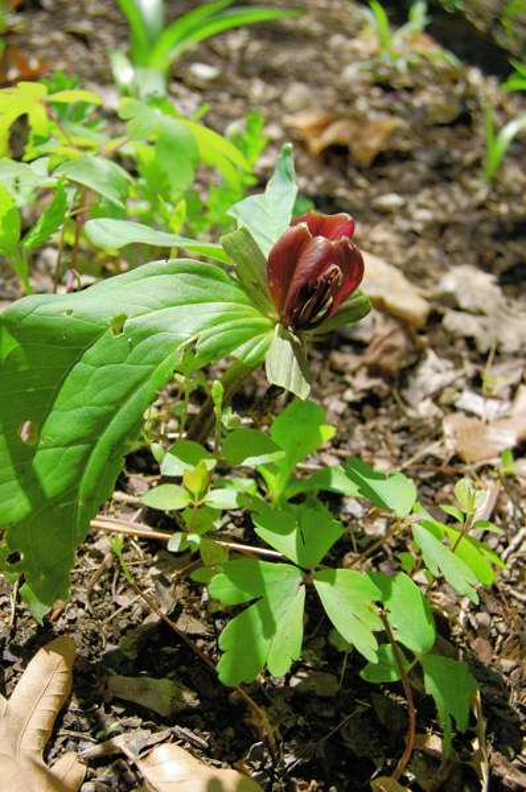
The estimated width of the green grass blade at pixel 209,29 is 0.4 in.
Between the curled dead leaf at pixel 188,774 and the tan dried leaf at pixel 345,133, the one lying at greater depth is the tan dried leaf.
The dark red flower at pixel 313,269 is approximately 1.3 in in width.
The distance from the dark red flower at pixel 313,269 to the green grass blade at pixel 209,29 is 12.7 in.
